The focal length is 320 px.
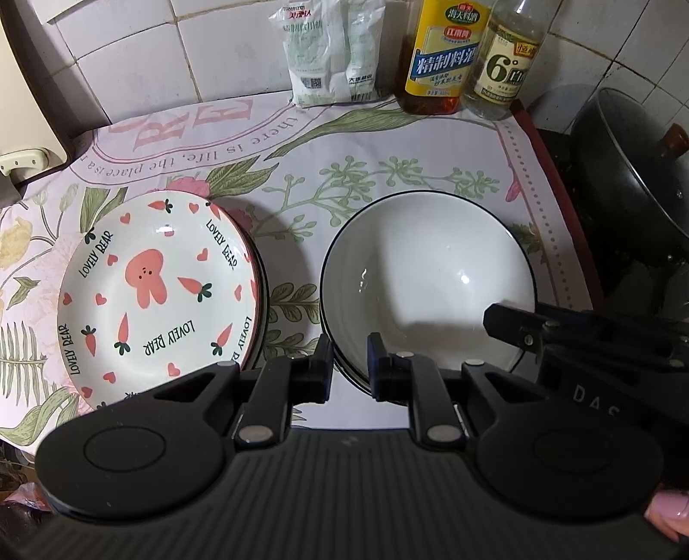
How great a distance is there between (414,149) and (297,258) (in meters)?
0.176

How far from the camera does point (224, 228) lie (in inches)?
9.39

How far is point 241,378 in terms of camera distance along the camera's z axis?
0.317 feet

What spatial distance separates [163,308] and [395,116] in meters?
0.316

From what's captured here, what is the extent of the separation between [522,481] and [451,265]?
6.40 inches

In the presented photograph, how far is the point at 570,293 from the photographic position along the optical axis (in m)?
0.282

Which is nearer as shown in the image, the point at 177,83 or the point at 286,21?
the point at 286,21

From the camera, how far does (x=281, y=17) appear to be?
9.38 inches

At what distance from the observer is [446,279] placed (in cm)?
19.7

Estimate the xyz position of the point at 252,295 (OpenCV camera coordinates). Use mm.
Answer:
(-66, 20, 217)

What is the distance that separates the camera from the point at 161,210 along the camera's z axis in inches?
9.76

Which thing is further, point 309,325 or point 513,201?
point 513,201

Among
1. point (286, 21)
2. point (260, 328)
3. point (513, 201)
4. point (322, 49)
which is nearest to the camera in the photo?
point (260, 328)

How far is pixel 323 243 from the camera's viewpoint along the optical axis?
0.934 feet

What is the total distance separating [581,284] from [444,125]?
0.243 meters

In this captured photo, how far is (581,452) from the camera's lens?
0.044 metres

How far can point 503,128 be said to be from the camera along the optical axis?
0.354m

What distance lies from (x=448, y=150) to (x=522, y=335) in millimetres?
259

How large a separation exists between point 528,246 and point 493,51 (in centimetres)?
22.3

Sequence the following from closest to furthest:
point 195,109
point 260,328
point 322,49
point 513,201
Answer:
point 260,328
point 322,49
point 513,201
point 195,109

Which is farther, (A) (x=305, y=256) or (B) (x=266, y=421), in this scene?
(A) (x=305, y=256)

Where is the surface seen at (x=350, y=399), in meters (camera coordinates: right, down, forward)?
(0.002, 0.105, 0.239)

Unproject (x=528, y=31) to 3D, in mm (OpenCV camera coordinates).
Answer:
(192, -249, 232)
